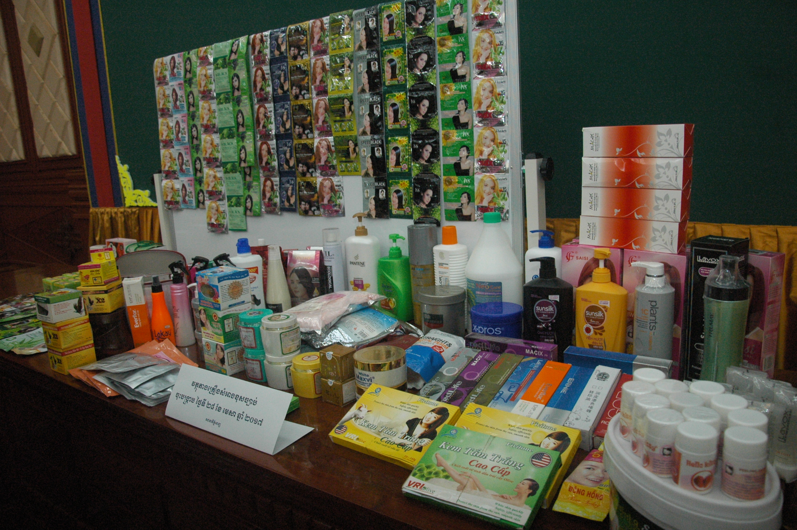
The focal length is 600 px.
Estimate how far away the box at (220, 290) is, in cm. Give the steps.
Edges: (196, 287), (249, 287)
True size ≈ 12.1 cm
Apparent size = 249 − 196 = 53 px
Distance = focal length × true size ÷ apparent size = 600 × 12.1 ÷ 53 = 137.0 cm
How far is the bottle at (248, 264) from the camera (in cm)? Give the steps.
Edges: (236, 243), (265, 306)
True size ≈ 19.9 cm
Apparent size = √((265 − 236)² + (306 − 243)²) = 69 px
Distance = focal length × true size ÷ apparent size = 600 × 19.9 ÷ 69 = 173.0 cm
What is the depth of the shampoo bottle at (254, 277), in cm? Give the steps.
Edges: (236, 242), (265, 306)
True size ≈ 19.9 cm
Apparent size = √((265 − 236)² + (306 − 242)²) = 70 px
Distance = focal length × true size ÷ apparent size = 600 × 19.9 ÷ 70 = 170.6 cm
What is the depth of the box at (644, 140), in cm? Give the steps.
Edges: (583, 140), (693, 140)
True size ≈ 22.3 cm
Apparent size = 693 − 583 = 110 px
Distance = focal length × true size ÷ apparent size = 600 × 22.3 ÷ 110 = 121.6 cm
